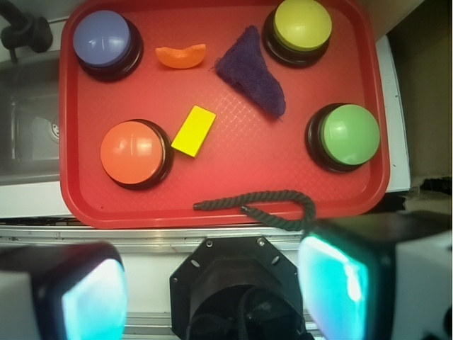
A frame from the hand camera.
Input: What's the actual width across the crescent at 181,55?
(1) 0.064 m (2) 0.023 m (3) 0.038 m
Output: (2)
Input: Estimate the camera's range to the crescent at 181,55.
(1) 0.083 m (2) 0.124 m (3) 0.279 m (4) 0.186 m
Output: (3)
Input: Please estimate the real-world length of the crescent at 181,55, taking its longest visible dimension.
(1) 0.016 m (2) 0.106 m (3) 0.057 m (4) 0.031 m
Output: (3)
